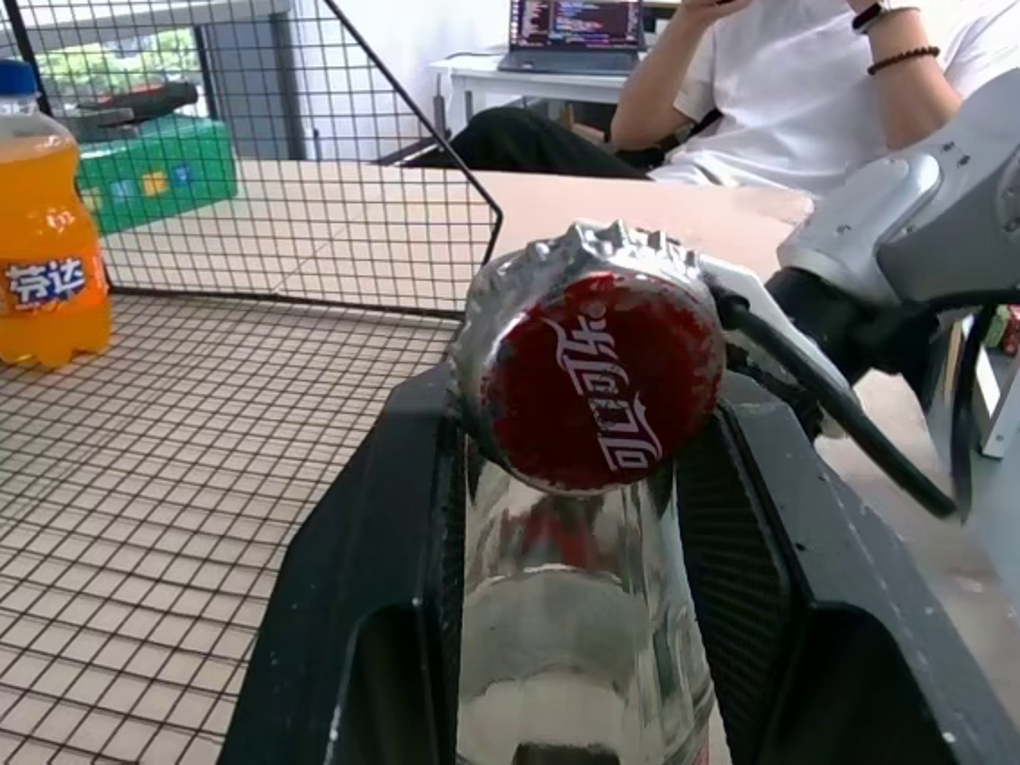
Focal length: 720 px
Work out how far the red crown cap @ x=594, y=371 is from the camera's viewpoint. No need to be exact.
About 7 cm
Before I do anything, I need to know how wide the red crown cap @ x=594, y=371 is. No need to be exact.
About 3 cm
